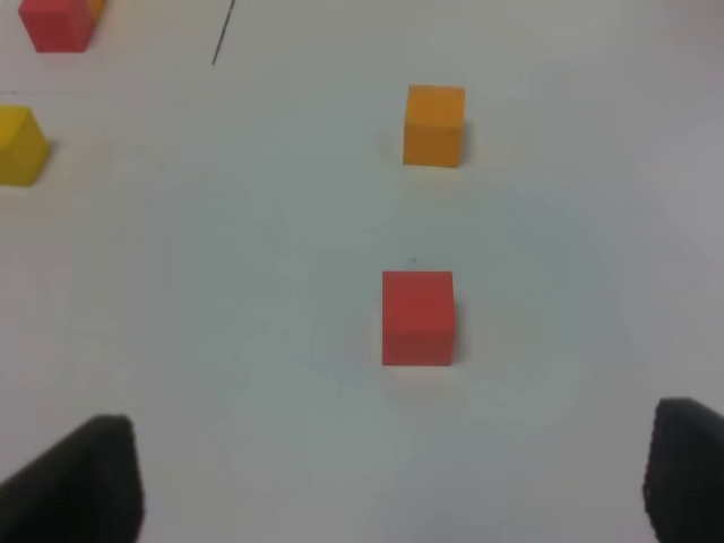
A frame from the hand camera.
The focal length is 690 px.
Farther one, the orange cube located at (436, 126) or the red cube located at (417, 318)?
The more distant is the orange cube.

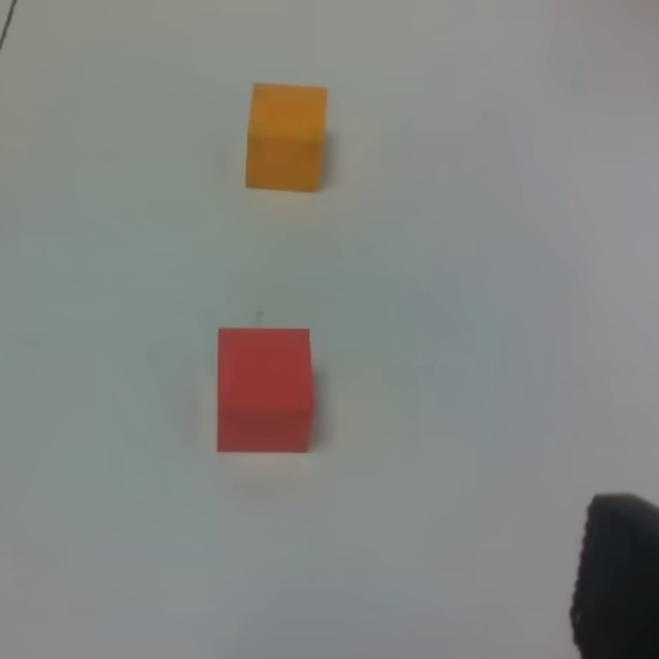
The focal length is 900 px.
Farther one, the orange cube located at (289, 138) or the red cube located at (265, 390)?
The more distant is the orange cube.

